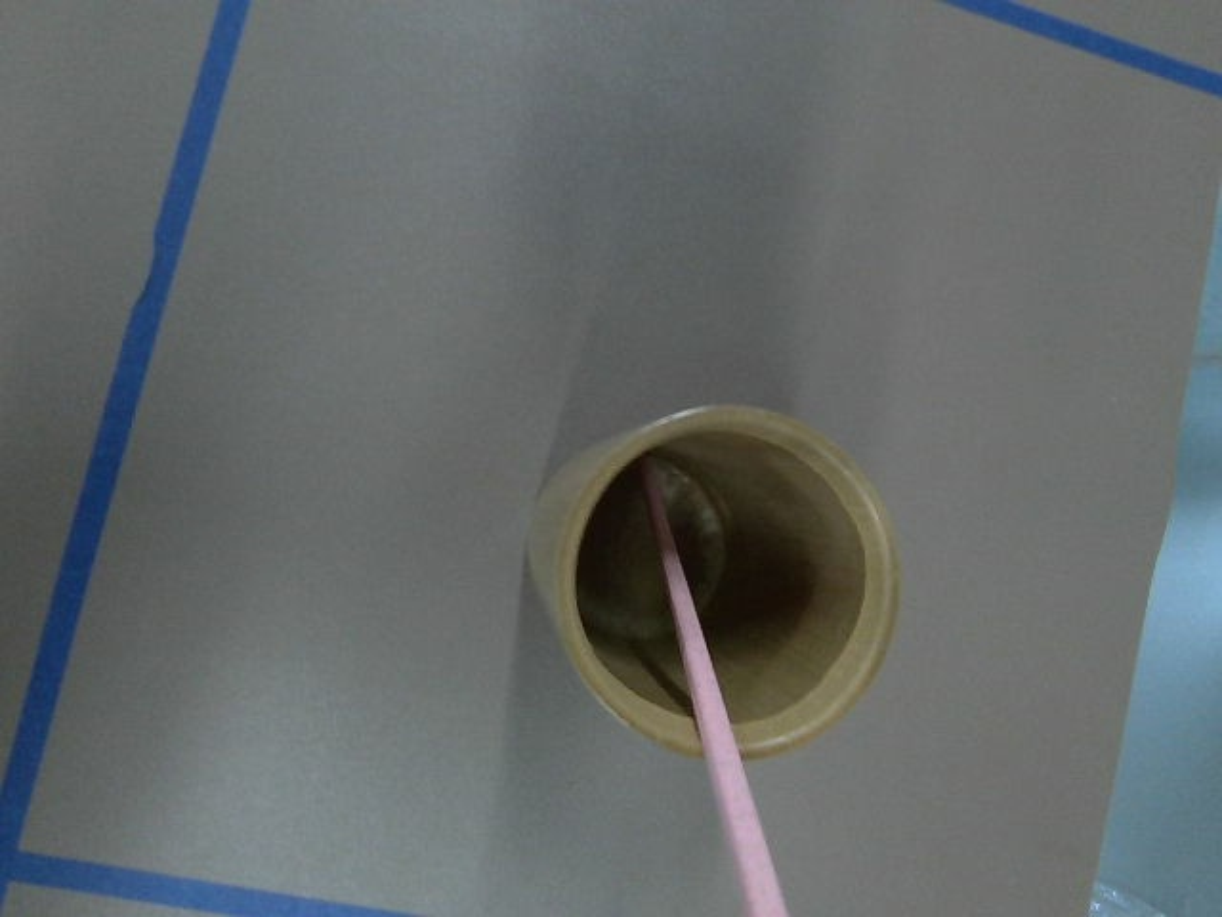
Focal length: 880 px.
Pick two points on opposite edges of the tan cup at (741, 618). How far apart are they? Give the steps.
Actual span ~ 8.1 cm
Edges: (655, 423), (796, 743)
Span in the image = sqrt((796 - 655)**2 + (743 - 423)**2) = 350 px
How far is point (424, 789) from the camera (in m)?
0.315
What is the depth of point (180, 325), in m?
0.307
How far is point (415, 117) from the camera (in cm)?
32.1
